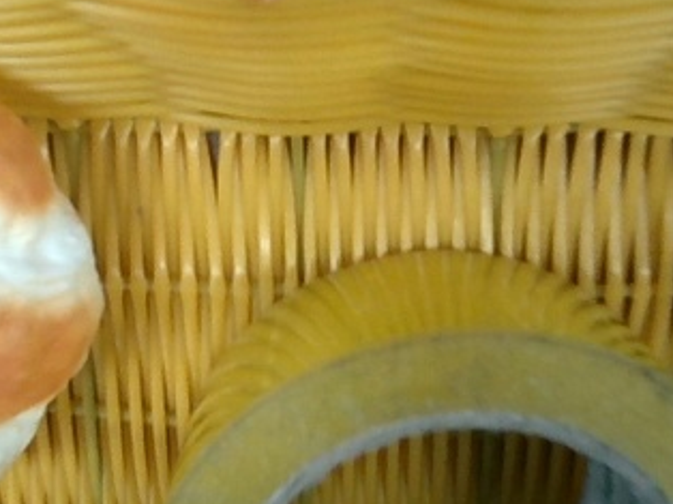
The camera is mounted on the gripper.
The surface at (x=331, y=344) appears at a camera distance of 14.2 cm.
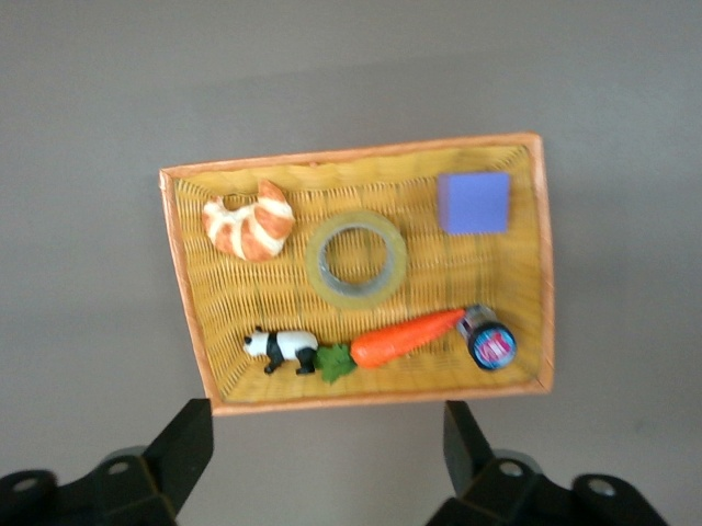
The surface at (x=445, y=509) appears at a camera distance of 8.5 cm.
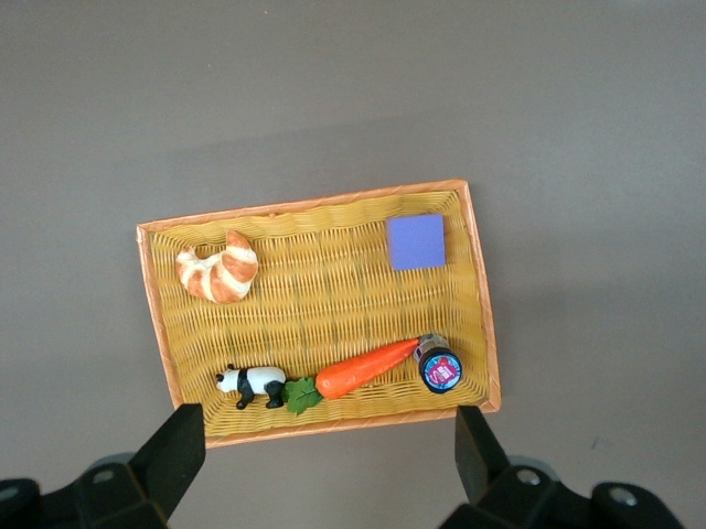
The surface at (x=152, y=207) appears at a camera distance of 55.7 cm.
